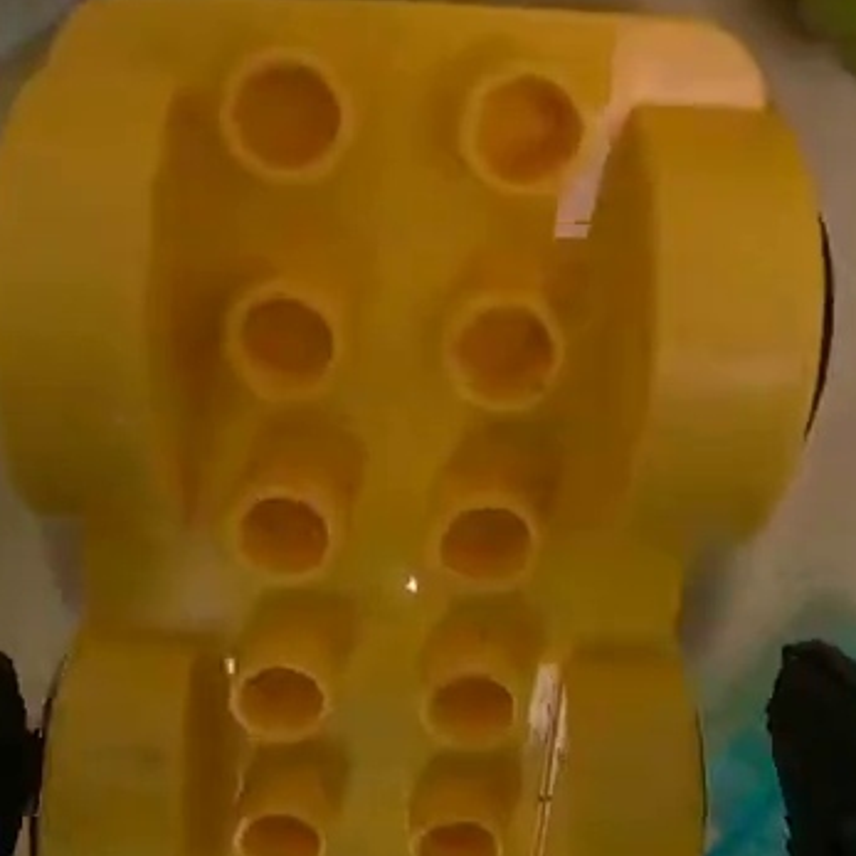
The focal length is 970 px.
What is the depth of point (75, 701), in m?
0.08
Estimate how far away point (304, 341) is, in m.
0.07
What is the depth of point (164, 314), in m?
0.07
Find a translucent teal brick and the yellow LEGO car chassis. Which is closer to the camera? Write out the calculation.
Translucent teal brick: at (753, 854), depth ≈ 11.3 cm
Yellow LEGO car chassis: at (378, 371), depth ≈ 7.5 cm
Comparison: 7.5 < 11.3
Answer: yellow LEGO car chassis
